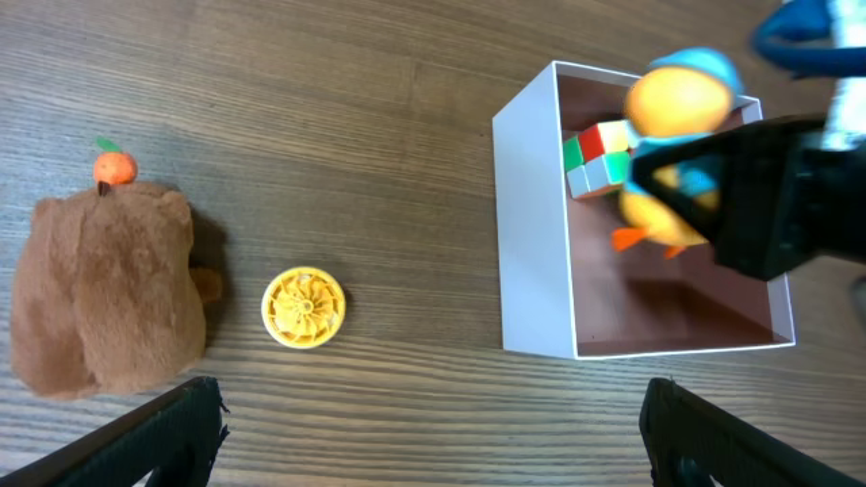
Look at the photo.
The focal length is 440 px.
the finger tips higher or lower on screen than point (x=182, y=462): higher
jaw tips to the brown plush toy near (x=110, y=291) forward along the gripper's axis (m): 0.09
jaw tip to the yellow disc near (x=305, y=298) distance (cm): 20
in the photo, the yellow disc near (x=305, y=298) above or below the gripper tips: above
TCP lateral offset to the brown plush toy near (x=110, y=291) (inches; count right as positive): -6
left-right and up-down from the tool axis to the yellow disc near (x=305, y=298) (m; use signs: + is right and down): -0.08, 0.08
